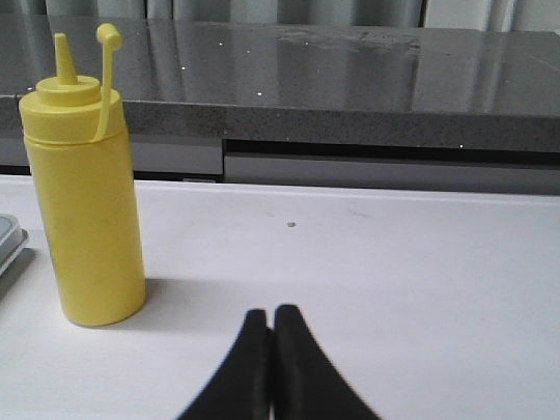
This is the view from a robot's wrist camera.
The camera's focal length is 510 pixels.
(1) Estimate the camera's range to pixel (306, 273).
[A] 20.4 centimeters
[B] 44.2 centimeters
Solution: B
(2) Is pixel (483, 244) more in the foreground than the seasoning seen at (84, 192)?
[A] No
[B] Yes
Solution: A
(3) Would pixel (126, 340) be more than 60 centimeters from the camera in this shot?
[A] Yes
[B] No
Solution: B
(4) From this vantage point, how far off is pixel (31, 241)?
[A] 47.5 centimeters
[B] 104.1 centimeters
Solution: A
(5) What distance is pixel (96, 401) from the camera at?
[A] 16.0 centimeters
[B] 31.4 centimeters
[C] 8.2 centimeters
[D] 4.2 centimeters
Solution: B
